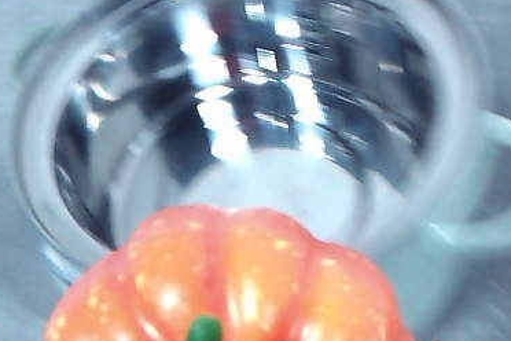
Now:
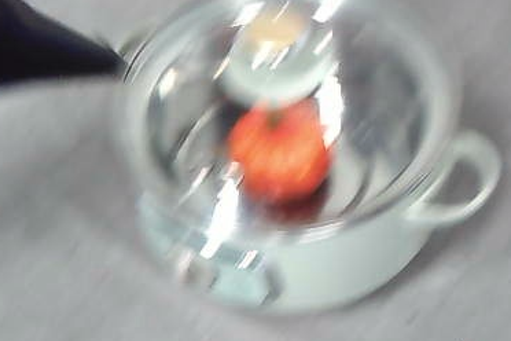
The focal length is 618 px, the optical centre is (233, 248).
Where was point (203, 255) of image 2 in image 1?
hidden
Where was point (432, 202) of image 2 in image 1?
[466, 220]
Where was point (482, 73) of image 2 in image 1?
[496, 54]
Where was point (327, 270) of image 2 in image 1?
hidden
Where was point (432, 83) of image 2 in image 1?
[442, 51]
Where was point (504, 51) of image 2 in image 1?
out of view
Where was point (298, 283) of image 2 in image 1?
out of view
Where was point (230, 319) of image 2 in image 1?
out of view
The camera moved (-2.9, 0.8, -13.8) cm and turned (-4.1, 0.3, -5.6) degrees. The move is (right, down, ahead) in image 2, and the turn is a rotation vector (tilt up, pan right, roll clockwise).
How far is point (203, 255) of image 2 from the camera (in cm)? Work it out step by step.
Match in image 1: hidden, so can't triangulate
Estimated depth ~ 42.0 cm
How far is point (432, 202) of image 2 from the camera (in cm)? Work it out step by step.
Match in image 1: (466, 220)
Lens distortion: small
Without the rotation = (466, 220) rotated by (4.1, -0.3, 5.6) degrees = (467, 198)
Parallax in x = 467 - 432 = 35 px
Pixels from centre = 467 - 233 = 234 px
Depth = (focal length * move right - pixels from centre * move ahead) / parallax = (618 * (-2.9) - 234 * (-13.8)) / 35 = (-1792.2 - (-3229.2)) / 35 = 1437 / 35 = 41.1 cm
